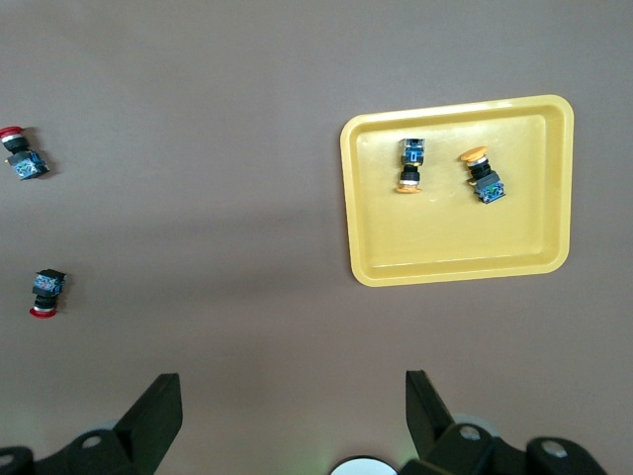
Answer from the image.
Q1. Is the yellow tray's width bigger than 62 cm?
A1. no

